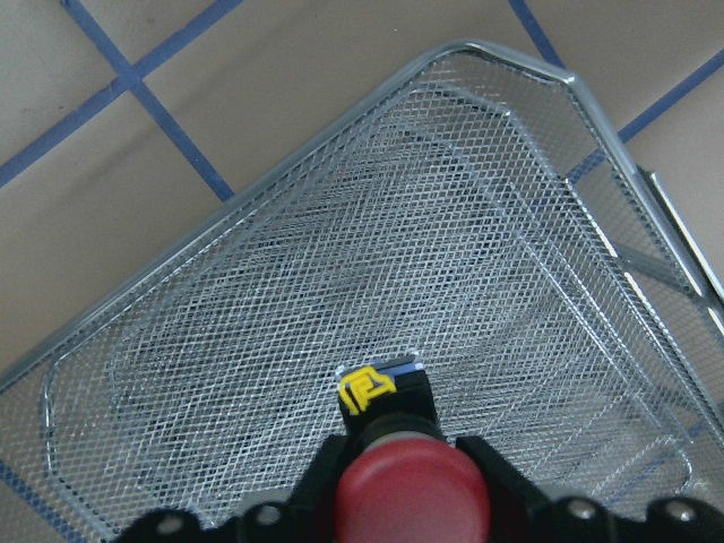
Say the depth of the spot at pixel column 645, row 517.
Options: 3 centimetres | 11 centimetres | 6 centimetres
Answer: 11 centimetres
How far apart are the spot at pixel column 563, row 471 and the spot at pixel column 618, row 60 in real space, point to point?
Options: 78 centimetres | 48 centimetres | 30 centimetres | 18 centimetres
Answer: 30 centimetres
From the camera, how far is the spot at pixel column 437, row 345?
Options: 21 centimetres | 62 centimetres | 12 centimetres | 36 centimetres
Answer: 36 centimetres
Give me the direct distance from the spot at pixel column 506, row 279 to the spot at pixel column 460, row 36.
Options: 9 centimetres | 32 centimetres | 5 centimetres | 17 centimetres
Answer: 17 centimetres
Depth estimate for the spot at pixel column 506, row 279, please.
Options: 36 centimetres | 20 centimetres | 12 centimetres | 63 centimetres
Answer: 36 centimetres
